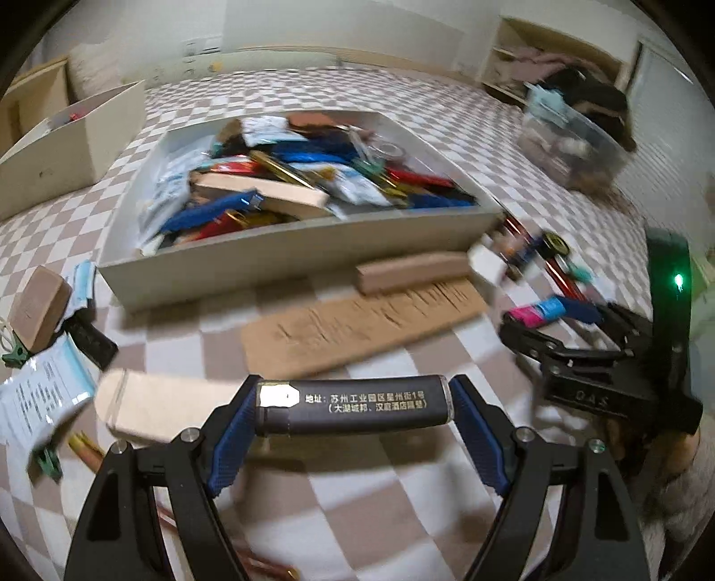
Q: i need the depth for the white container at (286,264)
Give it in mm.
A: 171 millimetres.
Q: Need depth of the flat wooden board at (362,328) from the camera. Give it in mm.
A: 161 millimetres.
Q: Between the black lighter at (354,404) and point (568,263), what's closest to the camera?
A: The black lighter at (354,404).
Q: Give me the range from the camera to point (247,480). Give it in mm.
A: 104 millimetres.
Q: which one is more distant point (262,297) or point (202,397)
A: Point (262,297).
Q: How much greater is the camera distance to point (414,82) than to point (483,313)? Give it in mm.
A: 637 millimetres.
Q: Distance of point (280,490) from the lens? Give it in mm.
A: 104 millimetres.
